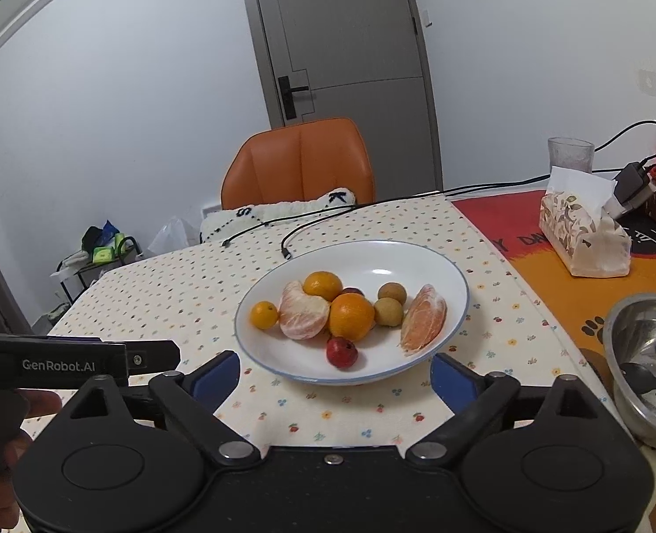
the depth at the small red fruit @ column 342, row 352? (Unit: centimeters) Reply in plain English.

In this image, the depth of the small red fruit @ column 342, row 352 is roughly 24.4 centimeters.

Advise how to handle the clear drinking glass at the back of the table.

Grip gently and keep upright.

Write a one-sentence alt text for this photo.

A robot gripper faces a dish of assorted fruit on a table with a patterned cloth.

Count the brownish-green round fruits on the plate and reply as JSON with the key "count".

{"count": 2}

